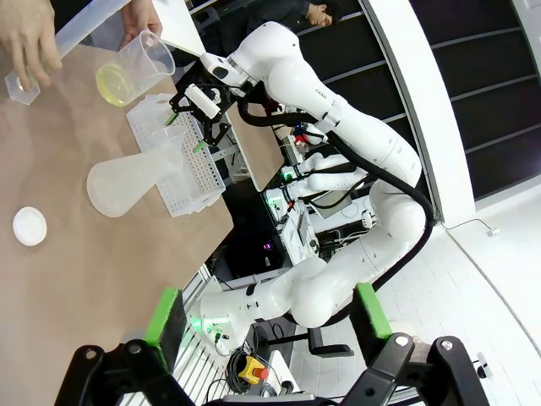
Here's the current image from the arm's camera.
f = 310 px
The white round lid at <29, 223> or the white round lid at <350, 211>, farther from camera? the white round lid at <350, 211>
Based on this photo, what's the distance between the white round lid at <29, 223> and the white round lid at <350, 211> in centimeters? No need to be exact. about 302 centimeters
